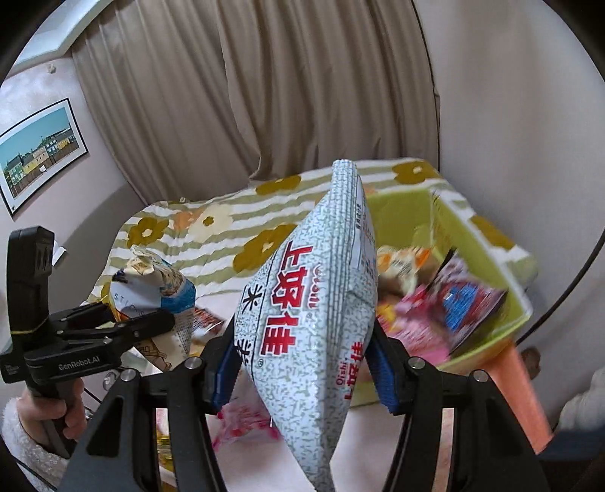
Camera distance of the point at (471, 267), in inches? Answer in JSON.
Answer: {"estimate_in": 11.0}
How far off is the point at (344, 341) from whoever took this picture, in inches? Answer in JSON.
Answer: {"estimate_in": 3.0}
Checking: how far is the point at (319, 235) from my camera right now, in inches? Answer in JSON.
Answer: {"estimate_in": 3.6}
